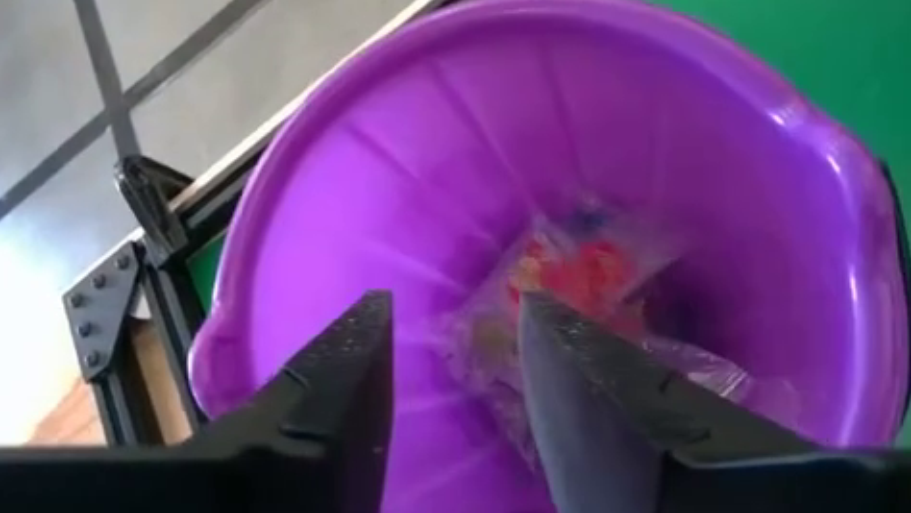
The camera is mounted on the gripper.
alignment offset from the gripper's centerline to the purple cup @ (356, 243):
0.03 m to the left / 0.03 m down.
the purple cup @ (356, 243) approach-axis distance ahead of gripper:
0.11 m.
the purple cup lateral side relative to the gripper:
Left.
